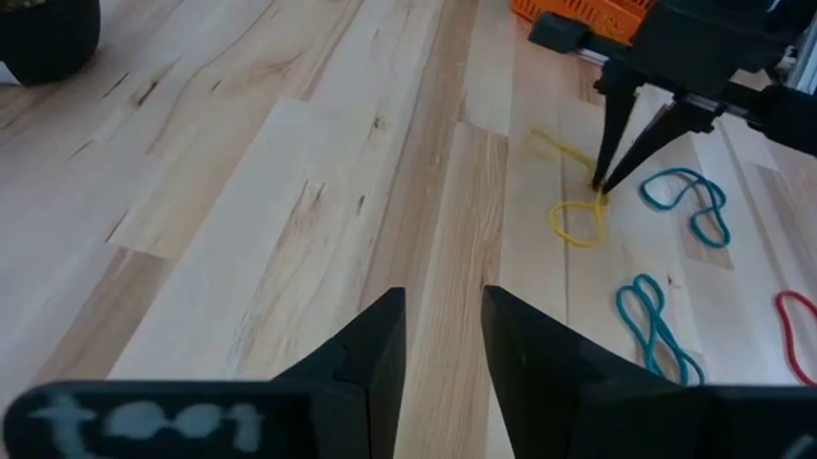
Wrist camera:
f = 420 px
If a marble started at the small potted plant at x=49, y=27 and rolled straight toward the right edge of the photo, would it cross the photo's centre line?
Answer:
yes
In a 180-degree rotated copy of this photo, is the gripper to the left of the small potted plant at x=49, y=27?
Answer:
yes
